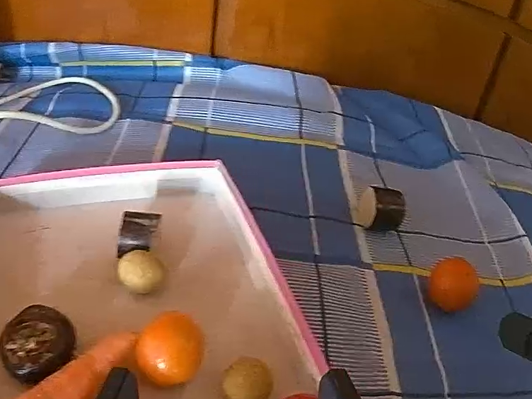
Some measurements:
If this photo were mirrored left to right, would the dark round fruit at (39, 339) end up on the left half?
no
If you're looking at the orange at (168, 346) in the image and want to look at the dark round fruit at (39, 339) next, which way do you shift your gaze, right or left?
left
